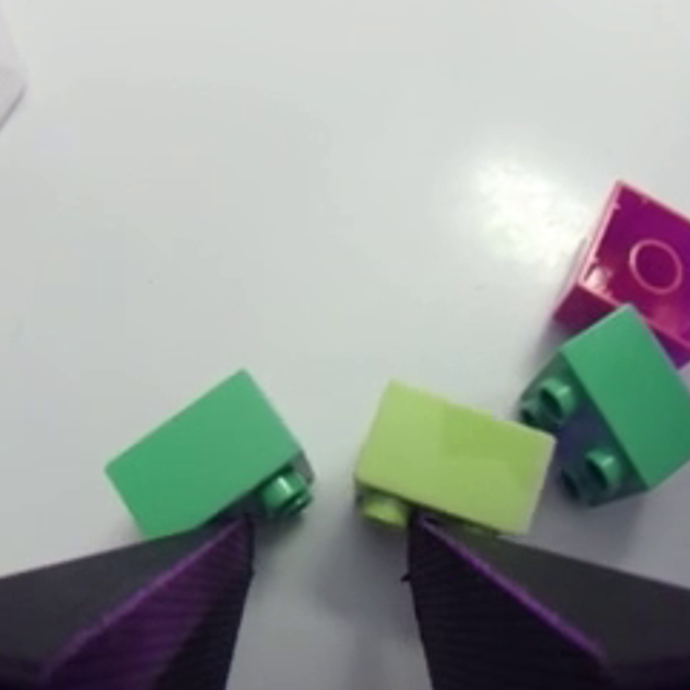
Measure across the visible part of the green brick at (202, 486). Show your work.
Actual span ≈ 3.0 cm
Edges: (144, 528), (284, 429)
Apparent span = √((284 − 144)² + (528 − 429)²) = 171 px
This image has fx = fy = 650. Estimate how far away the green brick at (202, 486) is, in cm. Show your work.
Distance = focal length × actual span ÷ apparent span = 650 × 3.0 ÷ 171 = 11.4 cm
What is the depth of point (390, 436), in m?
0.108
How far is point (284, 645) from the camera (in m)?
0.128
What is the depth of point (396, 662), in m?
0.126
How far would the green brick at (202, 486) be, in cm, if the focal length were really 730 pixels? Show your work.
Distance = focal length × actual span ÷ apparent span = 730 × 3.0 ÷ 171 = 12.8 cm
